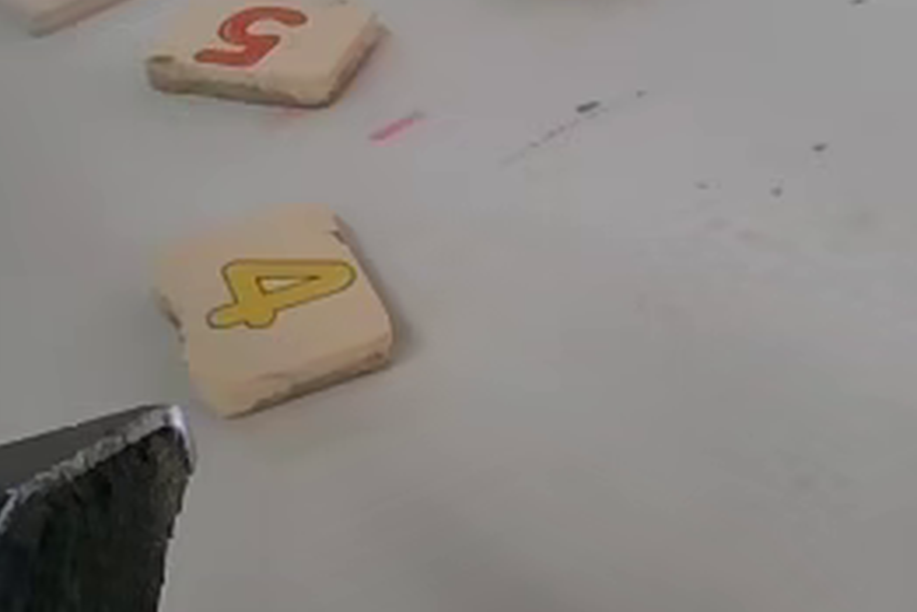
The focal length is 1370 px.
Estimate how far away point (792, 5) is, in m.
0.246
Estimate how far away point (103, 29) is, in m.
0.252
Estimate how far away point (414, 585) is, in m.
0.153
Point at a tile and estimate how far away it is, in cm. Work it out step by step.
Location: (281, 316)
Opposite edges: (183, 338), (366, 277)
Apparent size = √((366 − 183)² + (338 − 277)²) = 193 px
Physical size ≈ 2.5 cm
Depth = focal length × physical size / apparent size = 1370 × 2.5 / 193 = 17.7 cm
